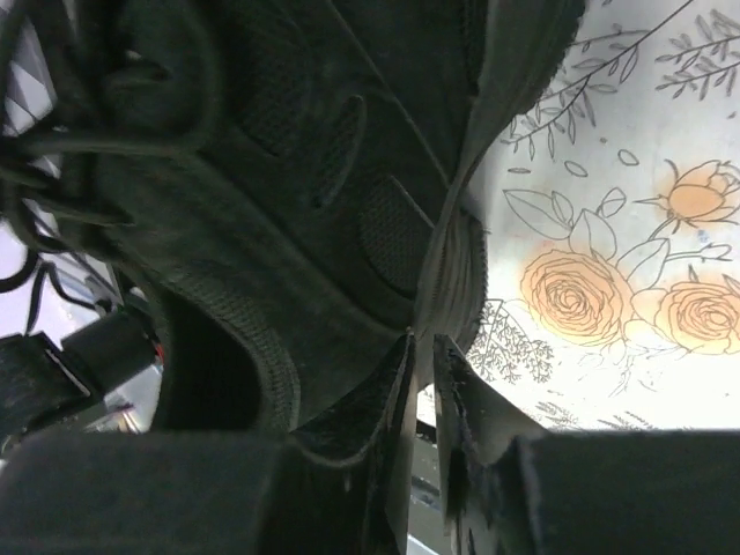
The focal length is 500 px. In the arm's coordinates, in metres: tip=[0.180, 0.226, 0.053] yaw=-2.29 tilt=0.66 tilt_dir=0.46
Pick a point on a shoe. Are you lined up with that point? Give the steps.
Shoe: pixel (271, 130)
Going straight down, the gripper lands at: (508, 264)
Error right in the image ~ -0.023 m
Error up in the image ~ 0.067 m
Image right, in the arm's axes = (cos(yaw), sin(yaw)) = (cos(-2.29), sin(-2.29)) = (-0.659, -0.752)
Image up, in the arm's axes = (-sin(yaw), cos(yaw)) = (0.752, -0.659)
Move = error right * image right + error up * image up = -0.023 * (-0.659, -0.752) + 0.067 * (0.752, -0.659) = (0.066, -0.027) m
New position = tip + move = (0.180, 0.226) + (0.066, -0.027) = (0.246, 0.199) m
Length of the move = sqrt(0.066**2 + (-0.027)**2) = 0.071 m
Lined up (within 0.02 m)? 0.071 >= 0.02, so no
